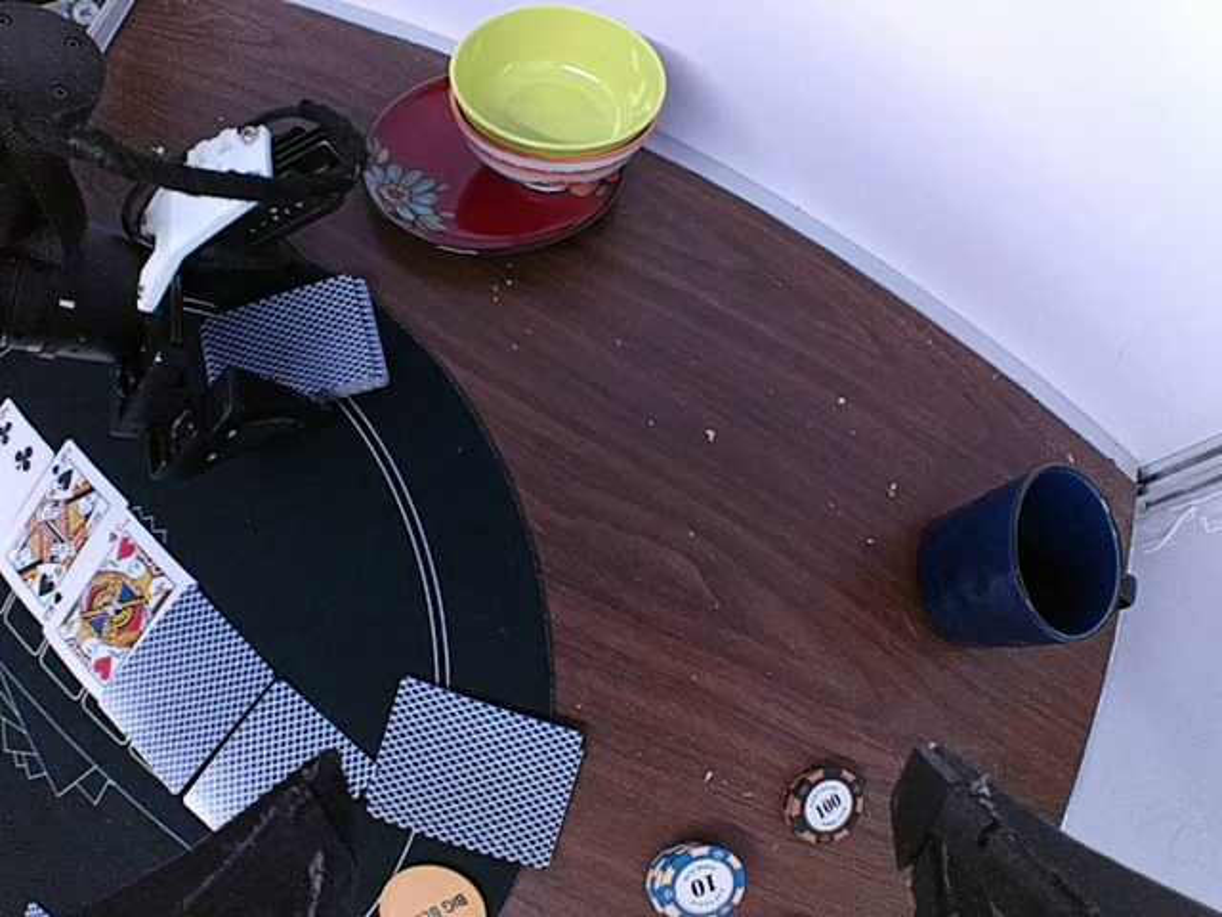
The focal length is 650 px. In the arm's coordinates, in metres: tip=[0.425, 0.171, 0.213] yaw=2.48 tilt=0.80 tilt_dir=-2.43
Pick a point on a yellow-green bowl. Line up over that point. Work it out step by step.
Yellow-green bowl: at (554, 81)
Where the gripper would land: (545, 730)
Offset right in the image ≈ -0.010 m
Offset up in the image ≈ 0.340 m
Image right, in the arm's axes = (cos(yaw), sin(yaw)) = (cos(2.48), sin(2.48)) = (-0.789, 0.614)
Image up, in the arm's axes = (-sin(yaw), cos(yaw)) = (-0.614, -0.789)
Move = offset right * image right + offset up * image up = -0.010 * (-0.789, 0.614) + 0.340 * (-0.614, -0.789) = (-0.201, -0.274) m
Goal = tip + move = (0.425, 0.171) + (-0.201, -0.274) = (0.224, -0.103) m
Distance to move = sqrt((-0.201)^2 + (-0.274)^2) = 0.340 m
Already lined up (within 0.02 m)? 0.340 >= 0.02, so no
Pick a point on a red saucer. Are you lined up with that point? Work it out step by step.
Red saucer: at (426, 182)
Where the gripper would land: (545, 730)
Offset right in the image ≈ -0.079 m
Offset up in the image ≈ 0.293 m
Image right, in the arm's axes = (cos(yaw), sin(yaw)) = (cos(2.48), sin(2.48)) = (-0.789, 0.614)
Image up, in the arm's axes = (-sin(yaw), cos(yaw)) = (-0.614, -0.789)
Move = offset right * image right + offset up * image up = -0.079 * (-0.789, 0.614) + 0.293 * (-0.614, -0.789) = (-0.118, -0.280) m
Goal = tip + move = (0.425, 0.171) + (-0.118, -0.280) = (0.307, -0.109) m
Distance to move = sqrt((-0.118)^2 + (-0.280)^2) = 0.304 m
Lined up (within 0.02 m)? 0.304 >= 0.02, so no
